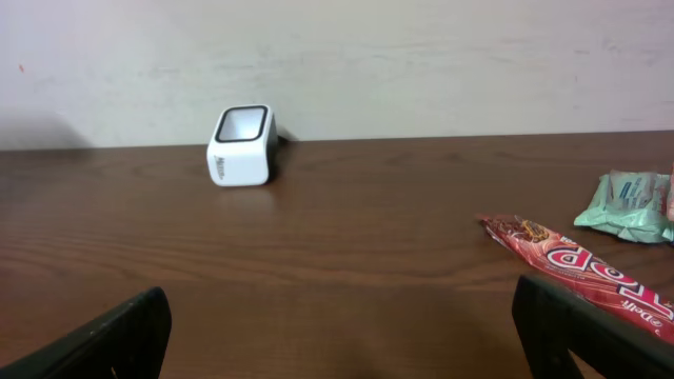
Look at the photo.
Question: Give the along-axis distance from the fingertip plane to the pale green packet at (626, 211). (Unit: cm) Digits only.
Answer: 22.4

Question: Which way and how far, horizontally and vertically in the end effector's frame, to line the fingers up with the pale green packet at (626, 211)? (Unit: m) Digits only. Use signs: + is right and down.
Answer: +0.286, +0.088

